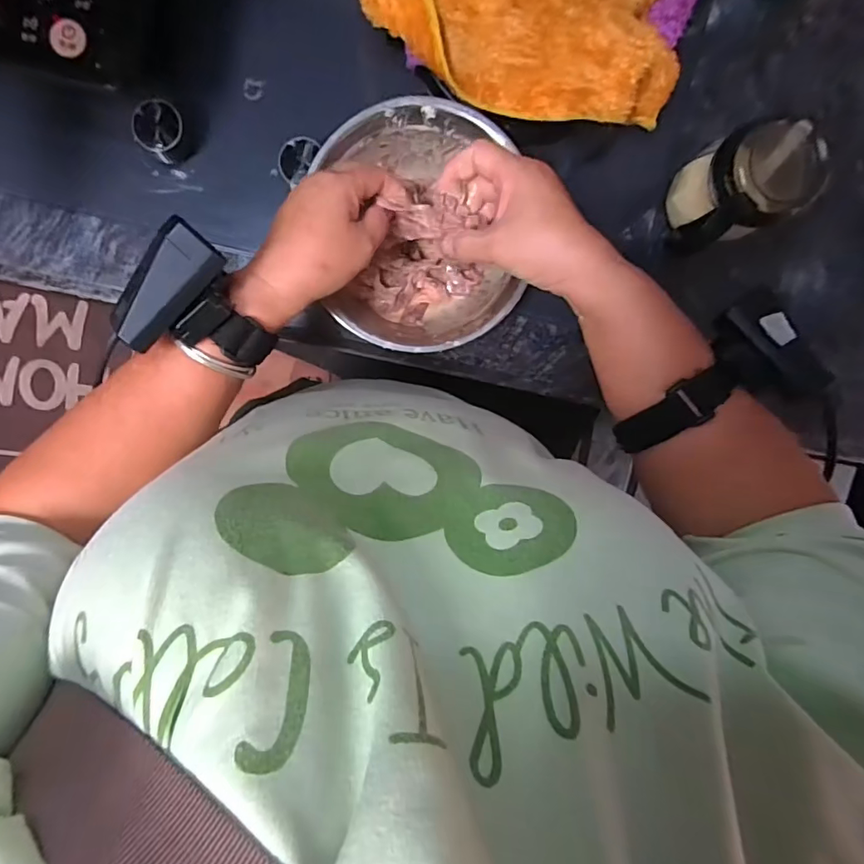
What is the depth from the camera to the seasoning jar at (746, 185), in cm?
41.2
